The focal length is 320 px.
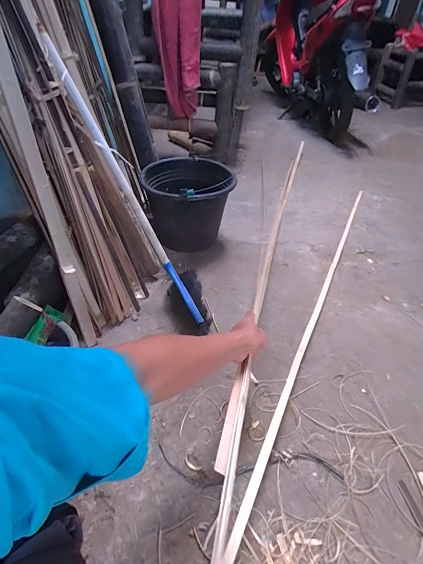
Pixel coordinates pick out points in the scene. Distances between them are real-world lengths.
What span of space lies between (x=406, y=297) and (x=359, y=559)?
30.88 inches

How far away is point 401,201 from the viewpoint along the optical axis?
159.6 cm

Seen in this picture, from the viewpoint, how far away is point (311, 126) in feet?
7.74

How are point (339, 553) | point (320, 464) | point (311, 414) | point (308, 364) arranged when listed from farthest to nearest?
point (308, 364), point (311, 414), point (320, 464), point (339, 553)

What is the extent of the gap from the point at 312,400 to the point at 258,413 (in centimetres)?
14.1

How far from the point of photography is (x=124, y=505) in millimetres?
602

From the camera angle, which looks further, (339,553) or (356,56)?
(356,56)

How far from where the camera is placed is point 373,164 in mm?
1972

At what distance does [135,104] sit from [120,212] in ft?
1.40

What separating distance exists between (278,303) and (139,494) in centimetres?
65.3

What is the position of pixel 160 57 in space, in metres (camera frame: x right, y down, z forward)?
(-0.235, -1.033, 1.467)

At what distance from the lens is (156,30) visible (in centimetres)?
140.8

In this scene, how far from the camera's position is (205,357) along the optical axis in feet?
1.61

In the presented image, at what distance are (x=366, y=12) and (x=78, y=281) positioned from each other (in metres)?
1.94

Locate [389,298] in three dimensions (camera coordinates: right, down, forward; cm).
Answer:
(59.6, 5.6, 106.3)

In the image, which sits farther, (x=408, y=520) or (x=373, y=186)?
(x=373, y=186)

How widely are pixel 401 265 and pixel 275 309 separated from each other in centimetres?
57.0

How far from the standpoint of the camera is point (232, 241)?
129.5 cm

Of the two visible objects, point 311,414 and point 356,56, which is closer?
point 311,414

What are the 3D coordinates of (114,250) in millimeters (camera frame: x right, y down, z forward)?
(-281, -90, 921)

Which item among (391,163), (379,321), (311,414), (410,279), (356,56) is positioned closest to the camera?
(311,414)

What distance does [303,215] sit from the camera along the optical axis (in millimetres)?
1445

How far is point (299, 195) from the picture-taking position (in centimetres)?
157.5
